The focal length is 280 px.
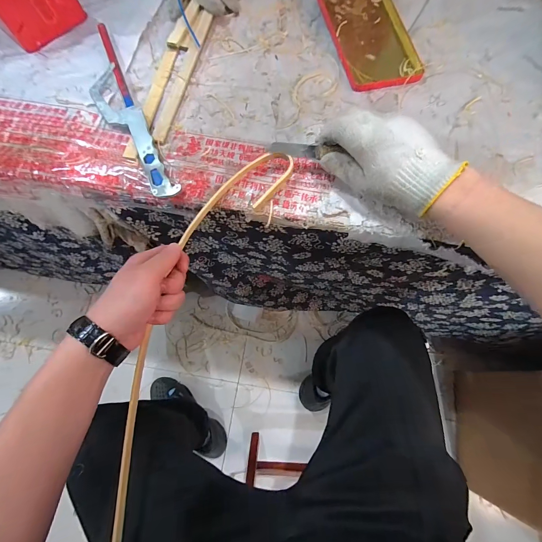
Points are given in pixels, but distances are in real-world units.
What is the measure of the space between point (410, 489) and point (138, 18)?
819mm

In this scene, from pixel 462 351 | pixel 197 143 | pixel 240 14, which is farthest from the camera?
pixel 462 351

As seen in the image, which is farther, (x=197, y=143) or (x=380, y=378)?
(x=380, y=378)

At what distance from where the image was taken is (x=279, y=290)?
797mm

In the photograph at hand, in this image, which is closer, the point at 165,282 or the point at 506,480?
the point at 165,282

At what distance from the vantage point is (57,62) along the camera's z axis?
1.387ft

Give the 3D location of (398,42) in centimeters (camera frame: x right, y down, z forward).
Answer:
(20.1, -35.9, 44.1)

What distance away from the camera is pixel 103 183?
0.35 metres

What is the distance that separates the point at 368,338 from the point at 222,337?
0.64m

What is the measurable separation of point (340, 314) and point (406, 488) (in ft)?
2.06

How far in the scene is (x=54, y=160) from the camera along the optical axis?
356 millimetres

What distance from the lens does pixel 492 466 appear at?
74.8cm

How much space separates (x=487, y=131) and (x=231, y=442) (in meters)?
0.98

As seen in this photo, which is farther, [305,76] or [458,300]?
[458,300]

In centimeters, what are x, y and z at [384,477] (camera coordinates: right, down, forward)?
(15.8, 28.7, 39.0)

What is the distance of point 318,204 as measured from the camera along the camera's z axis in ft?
1.13

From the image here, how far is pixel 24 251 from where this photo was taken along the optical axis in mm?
734

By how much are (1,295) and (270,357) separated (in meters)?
1.01

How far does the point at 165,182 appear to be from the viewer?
1.142ft

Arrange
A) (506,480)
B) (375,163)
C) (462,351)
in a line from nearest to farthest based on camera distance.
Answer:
1. (375,163)
2. (506,480)
3. (462,351)

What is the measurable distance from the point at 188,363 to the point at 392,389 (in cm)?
72.6

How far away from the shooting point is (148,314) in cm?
28.8

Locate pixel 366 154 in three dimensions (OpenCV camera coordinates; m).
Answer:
(0.100, -0.123, 0.295)
